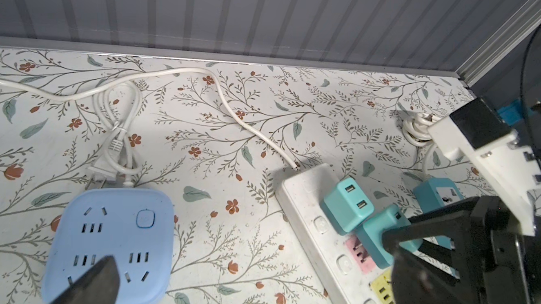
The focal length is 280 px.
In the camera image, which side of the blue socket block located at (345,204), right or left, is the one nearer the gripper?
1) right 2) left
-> 2) left
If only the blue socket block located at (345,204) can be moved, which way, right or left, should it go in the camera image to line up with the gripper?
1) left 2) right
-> 1) left
